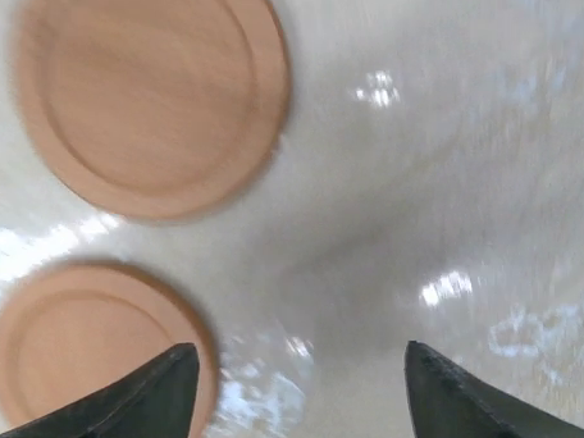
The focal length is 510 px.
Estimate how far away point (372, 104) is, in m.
0.164
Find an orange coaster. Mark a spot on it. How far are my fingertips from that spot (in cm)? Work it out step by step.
Where the fingertips would meet: at (298, 354), depth ~ 14.9 cm
Orange coaster: at (155, 83), depth ~ 16.0 cm
Forward = object depth - fingertip depth = 16.0 - 14.9 = 1.1 cm
Right of the fingertips ~ -4.6 cm
Down from the fingertips ~ -8.5 cm
Distance = sqrt(forward**2 + right**2 + down**2) = sqrt(1.1**2 + (-4.6)**2 + (-8.5)**2) = 9.7 cm
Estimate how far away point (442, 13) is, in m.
0.155
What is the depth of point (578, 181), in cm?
16.8
